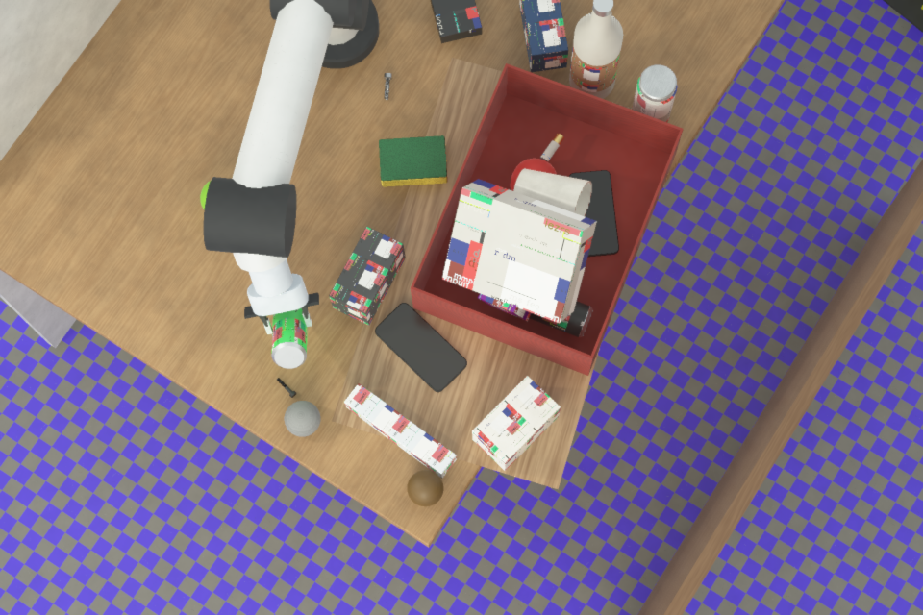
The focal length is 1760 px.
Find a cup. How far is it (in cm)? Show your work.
Pixel: (556, 190)
Edge pixels: (519, 176), (590, 199)
Size in pixels = sqrt((590 - 519)^2 + (199 - 176)^2) = 75 px
True size: about 12.2 cm
Distance from the camera = focal length * true size / size in pixels = 1760 * 12.2 / 75 = 286.3 cm
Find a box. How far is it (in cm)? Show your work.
Pixel: (367, 276)
Edge pixels: (347, 314), (388, 236)
Size in pixels = sqrt((388 - 347)^2 + (314 - 236)^2) = 88 px
True size: about 13.9 cm
Distance from the camera = focal length * true size / size in pixels = 1760 * 13.9 / 88 = 278.0 cm
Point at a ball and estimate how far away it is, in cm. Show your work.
Pixel: (425, 488)
Edge pixels: (412, 475), (437, 500)
Size in pixels = sqrt((437 - 412)^2 + (500 - 475)^2) = 35 px
True size: about 5.4 cm
Distance from the camera = focal length * true size / size in pixels = 1760 * 5.4 / 35 = 271.5 cm
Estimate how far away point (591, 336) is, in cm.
280.8
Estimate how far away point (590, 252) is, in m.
2.84
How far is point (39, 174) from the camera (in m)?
2.90
